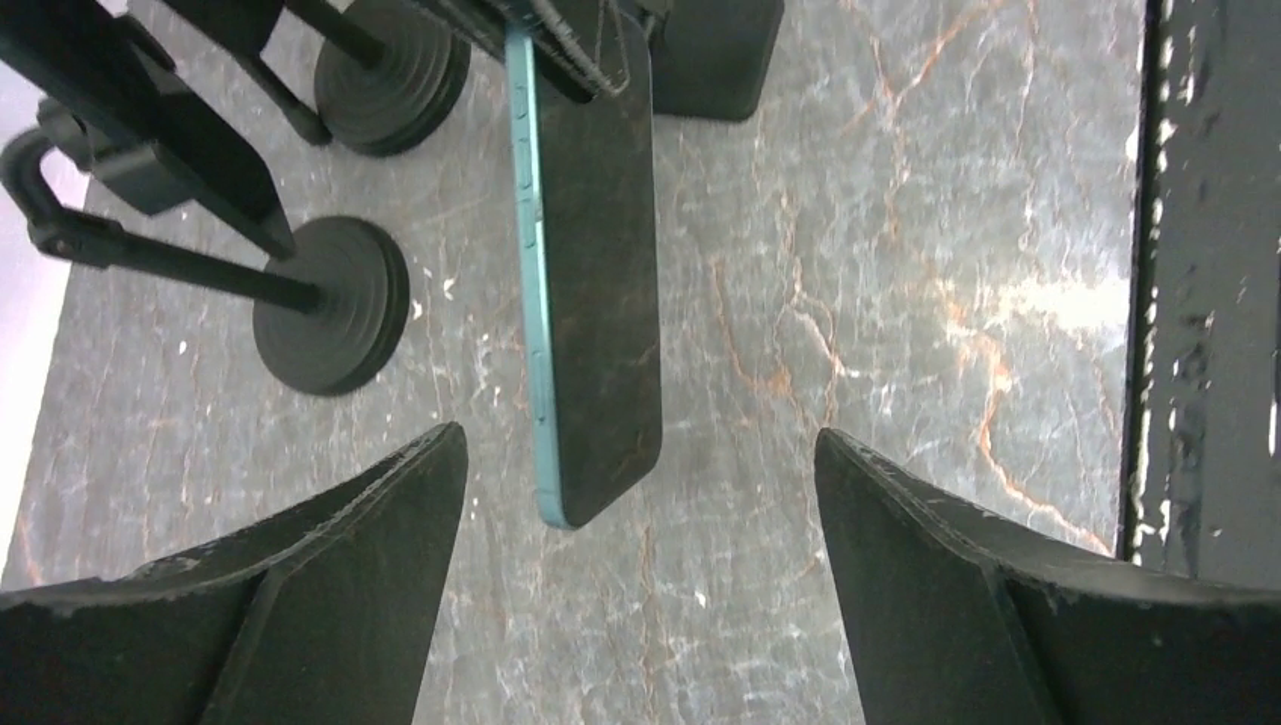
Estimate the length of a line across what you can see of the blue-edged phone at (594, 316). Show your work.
Actual size ≈ 11.6 cm
Opposite edges: (580, 103), (607, 507)
Size in the image = sqrt((607 - 580)^2 + (507 - 103)^2) = 405 px
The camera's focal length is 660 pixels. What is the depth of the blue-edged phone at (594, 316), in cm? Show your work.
Distance from the camera = focal length * actual size / size in the image = 660 * 11.6 / 405 = 18.9 cm
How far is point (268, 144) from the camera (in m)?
0.45
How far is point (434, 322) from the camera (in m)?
0.38
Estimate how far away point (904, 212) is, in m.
0.29
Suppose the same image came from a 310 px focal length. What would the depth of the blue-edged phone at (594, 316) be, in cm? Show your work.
Distance from the camera = focal length * actual size / size in the image = 310 * 11.6 / 405 = 8.9 cm
